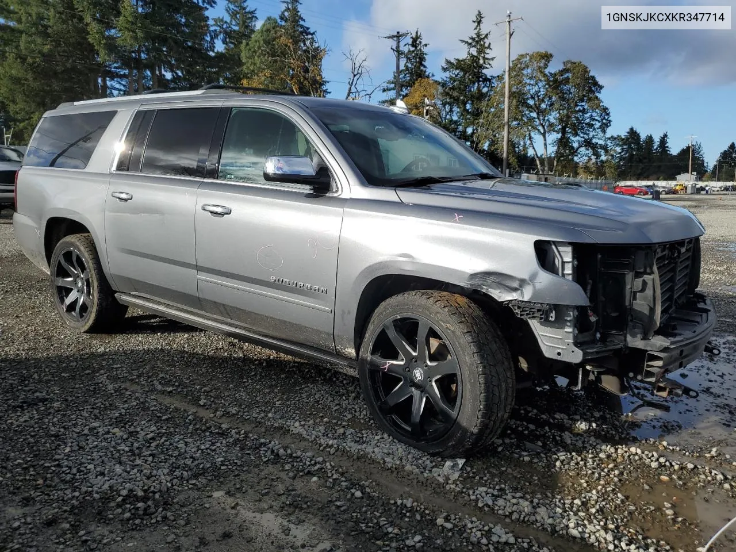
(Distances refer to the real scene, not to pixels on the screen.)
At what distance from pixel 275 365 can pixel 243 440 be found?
4.13 feet

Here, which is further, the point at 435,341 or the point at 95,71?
the point at 95,71

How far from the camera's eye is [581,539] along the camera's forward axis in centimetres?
233

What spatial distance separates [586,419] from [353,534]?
71.7 inches

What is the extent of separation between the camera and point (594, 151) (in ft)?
173

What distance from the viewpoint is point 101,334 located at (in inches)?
200

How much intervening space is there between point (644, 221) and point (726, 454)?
4.52 feet

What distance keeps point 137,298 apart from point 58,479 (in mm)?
2140

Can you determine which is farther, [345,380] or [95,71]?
[95,71]

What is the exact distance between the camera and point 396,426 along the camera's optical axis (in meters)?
3.13

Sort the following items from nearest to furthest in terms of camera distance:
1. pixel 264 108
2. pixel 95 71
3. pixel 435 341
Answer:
pixel 435 341, pixel 264 108, pixel 95 71

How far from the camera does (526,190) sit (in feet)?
11.1

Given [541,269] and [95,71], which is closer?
[541,269]

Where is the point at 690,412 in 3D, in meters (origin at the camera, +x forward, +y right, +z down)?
(3.65, 2.05, 0.87)

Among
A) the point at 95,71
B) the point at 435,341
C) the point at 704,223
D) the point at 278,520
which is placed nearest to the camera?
the point at 278,520

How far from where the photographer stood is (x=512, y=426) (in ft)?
11.0

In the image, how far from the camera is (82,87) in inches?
1607

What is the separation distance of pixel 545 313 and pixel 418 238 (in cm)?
73

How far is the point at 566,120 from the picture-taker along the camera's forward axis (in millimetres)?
49438

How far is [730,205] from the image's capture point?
1297 inches

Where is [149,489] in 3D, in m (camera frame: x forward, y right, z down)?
(2.61, -0.99, 0.97)

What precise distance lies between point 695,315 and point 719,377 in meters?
1.31

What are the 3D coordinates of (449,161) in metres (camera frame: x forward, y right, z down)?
(4.02, 0.57, -0.80)
